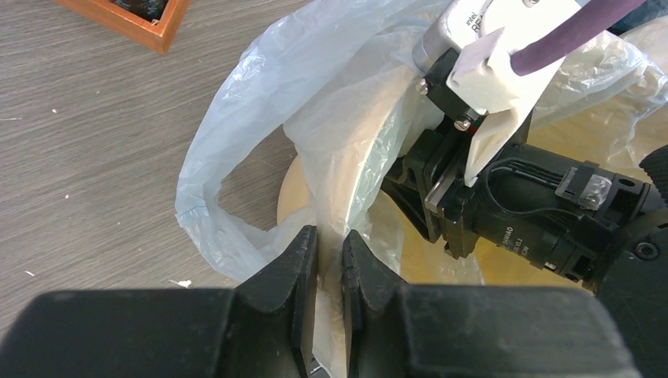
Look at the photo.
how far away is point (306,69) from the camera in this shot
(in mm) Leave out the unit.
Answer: 153
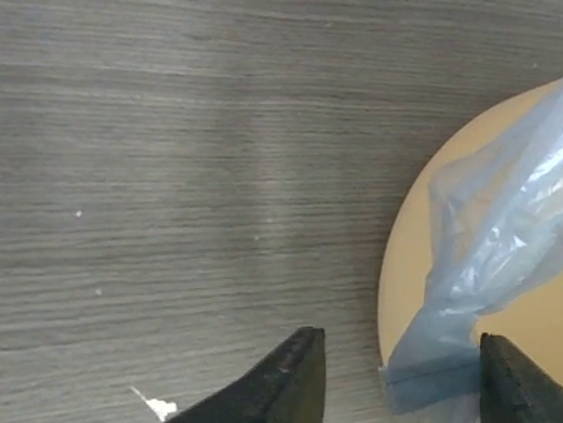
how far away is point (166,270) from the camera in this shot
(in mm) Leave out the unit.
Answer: 269
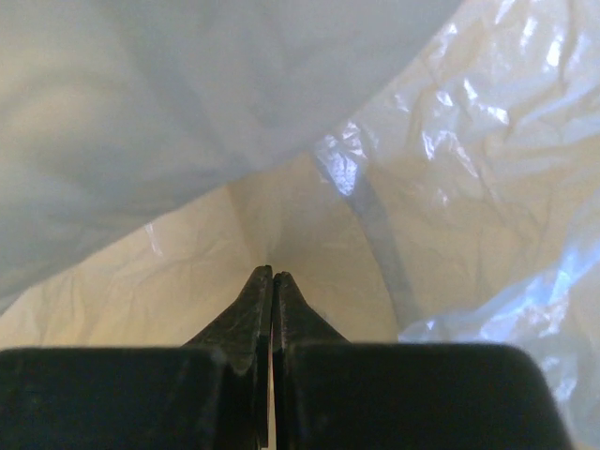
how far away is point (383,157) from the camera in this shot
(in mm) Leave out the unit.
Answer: 132
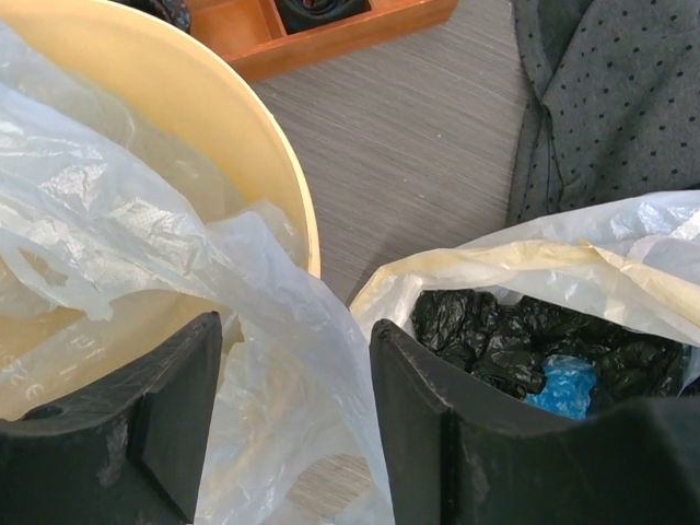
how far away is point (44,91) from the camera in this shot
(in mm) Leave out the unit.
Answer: 184
